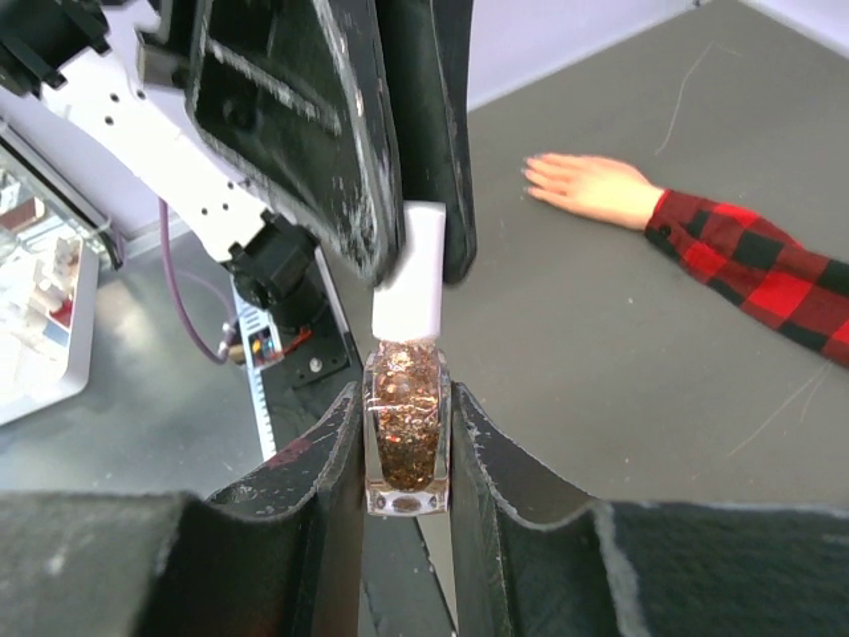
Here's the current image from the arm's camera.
How long is the glitter polish bottle?
Answer: 7.9 cm
Tell me if the glitter polish bottle would slide into a 3 cm opening without touching the sides. (Y/N)
Answer: Y
the depth at the white cap?
Answer: 12.1 cm
